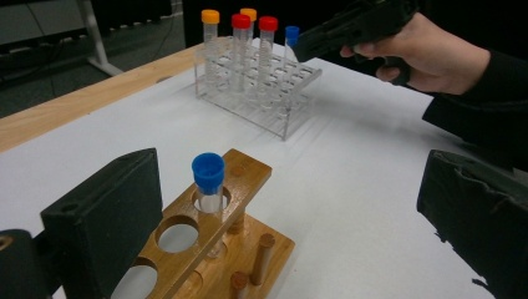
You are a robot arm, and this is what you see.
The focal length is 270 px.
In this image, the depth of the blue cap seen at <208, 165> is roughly 6 inches.
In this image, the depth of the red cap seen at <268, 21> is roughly 12 inches.
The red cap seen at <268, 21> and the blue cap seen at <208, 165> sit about 9 inches from each other.
